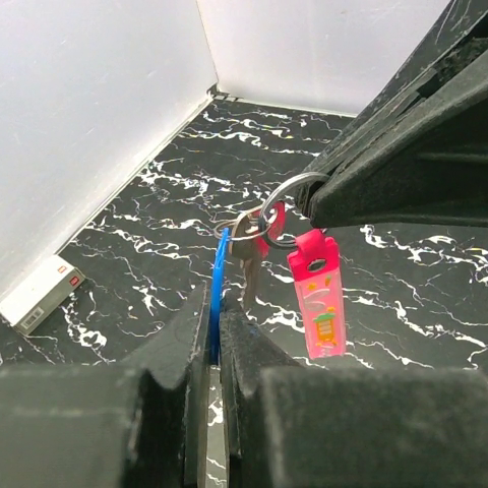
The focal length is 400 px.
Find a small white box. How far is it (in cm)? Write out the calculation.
Pixel: (57, 279)
Endpoints: (26, 278), (55, 308)
Apparent span = √((55 − 26)² + (308 − 278)²) = 42 px
Actual span ≈ 6.2 cm
Distance from the camera = focal length × actual span ÷ apparent span = 400 × 6.2 ÷ 42 = 59.0 cm
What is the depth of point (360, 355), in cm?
41.9
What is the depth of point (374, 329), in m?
0.432
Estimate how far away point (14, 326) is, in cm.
53.5
